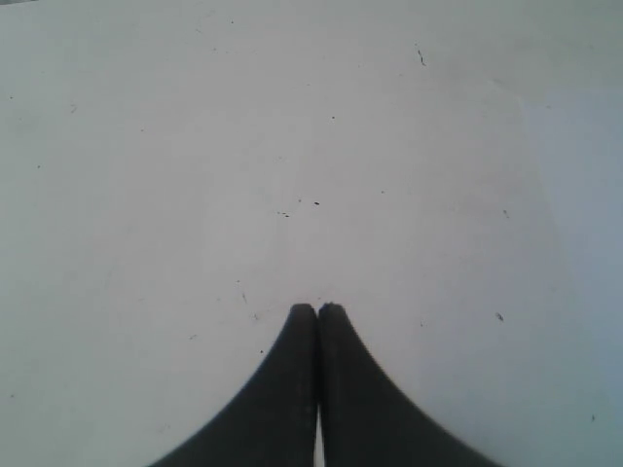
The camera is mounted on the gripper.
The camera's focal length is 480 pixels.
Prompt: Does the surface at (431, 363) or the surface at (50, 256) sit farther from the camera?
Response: the surface at (50, 256)

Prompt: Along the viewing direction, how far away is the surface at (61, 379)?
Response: roughly 23.8 cm

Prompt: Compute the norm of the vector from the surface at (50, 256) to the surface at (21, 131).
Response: roughly 15.7 cm

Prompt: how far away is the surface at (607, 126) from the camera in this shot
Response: roughly 34.2 cm

